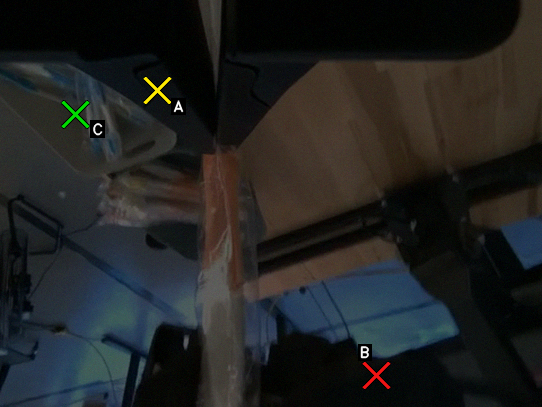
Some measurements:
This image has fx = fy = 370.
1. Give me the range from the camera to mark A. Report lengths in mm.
65 mm.
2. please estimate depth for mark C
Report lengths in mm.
414 mm.
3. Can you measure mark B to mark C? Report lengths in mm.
420 mm.
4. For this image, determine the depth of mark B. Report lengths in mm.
141 mm.
